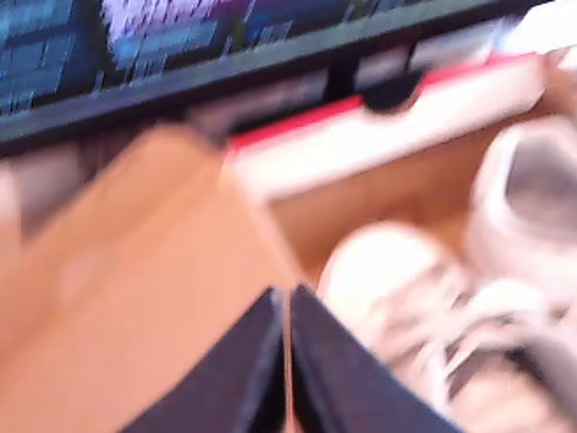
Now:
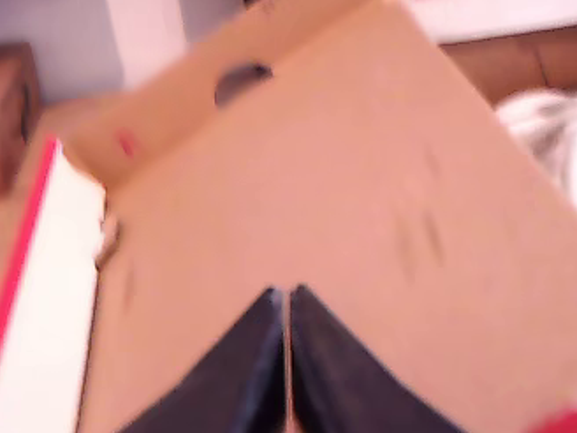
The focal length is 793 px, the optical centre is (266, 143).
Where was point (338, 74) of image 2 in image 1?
[193, 277]
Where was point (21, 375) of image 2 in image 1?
out of view
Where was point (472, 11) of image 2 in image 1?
[305, 159]
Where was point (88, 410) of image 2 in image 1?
out of view
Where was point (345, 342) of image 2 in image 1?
on the gripper
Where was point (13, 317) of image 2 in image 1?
out of view
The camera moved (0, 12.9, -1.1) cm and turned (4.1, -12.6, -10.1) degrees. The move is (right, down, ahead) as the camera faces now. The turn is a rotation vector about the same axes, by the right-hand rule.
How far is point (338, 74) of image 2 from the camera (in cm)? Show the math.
Match in image 1: (193, 277)
Lens distortion: small
Corrected for the turn = (193, 277) rotated by (-4.1, 12.6, 10.1) degrees = (340, 337)
Disparity in y = 337 - 74 = 263 px
Pixels from centre = 337 - 143 = 194 px
Depth = (focal length * move down - pixels from centre * move ahead) / disparity = (793 * 12.9 - 194 * (-1.1)) / 263 = (10229.7 - (-213.4)) / 263 = 10443.1 / 263 = 39.7 cm
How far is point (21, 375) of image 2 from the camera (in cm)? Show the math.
Match in image 1: out of view, so can't triangulate
Depth by eye ~ 30.2 cm
